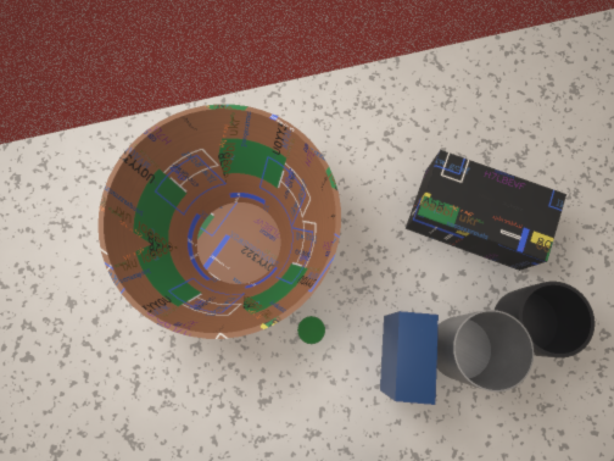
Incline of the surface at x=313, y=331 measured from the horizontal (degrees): 0 deg
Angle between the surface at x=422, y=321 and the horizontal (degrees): 0 deg
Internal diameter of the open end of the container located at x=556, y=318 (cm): 5.9 centimeters
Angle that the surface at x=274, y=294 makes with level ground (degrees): 62 deg
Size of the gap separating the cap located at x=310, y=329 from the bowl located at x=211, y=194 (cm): 3.7 centimeters
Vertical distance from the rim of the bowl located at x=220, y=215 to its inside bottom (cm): 9.4 centimeters
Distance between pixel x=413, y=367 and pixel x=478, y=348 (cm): 10.7 centimeters
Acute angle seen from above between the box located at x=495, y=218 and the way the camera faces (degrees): 69 deg
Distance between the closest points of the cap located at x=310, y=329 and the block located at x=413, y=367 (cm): 5.8 centimeters
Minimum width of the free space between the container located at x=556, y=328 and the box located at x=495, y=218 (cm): 1.8 centimeters
